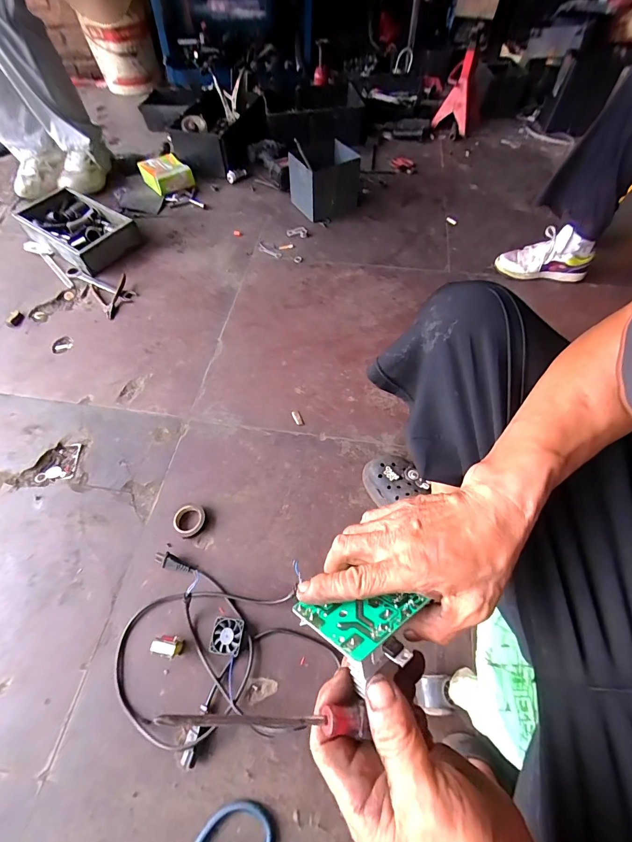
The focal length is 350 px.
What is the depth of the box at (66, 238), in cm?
110.5
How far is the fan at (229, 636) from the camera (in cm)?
57.3
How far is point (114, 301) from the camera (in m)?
0.981
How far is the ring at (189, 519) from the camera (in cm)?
67.1
